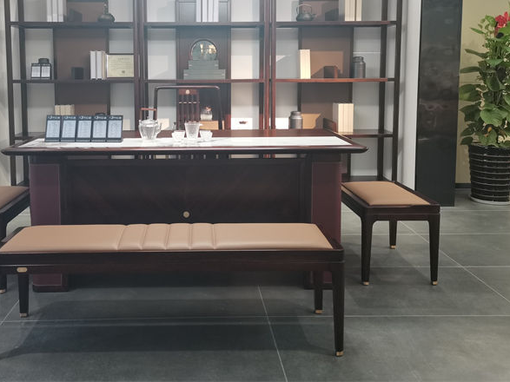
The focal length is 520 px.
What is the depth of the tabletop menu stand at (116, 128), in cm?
284.4
